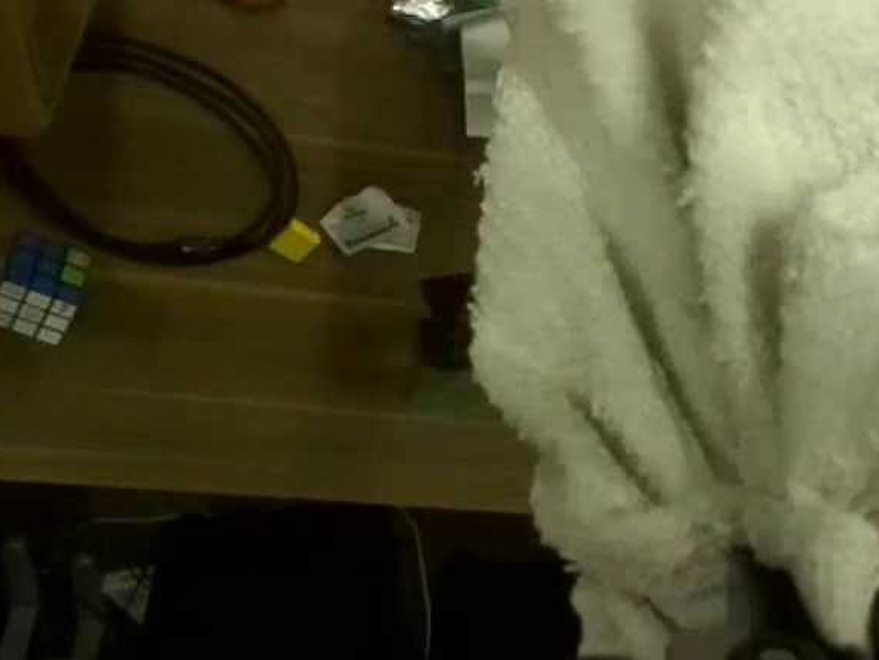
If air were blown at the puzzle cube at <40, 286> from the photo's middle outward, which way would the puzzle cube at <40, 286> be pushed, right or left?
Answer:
left
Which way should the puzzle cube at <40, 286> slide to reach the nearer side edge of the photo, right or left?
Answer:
left
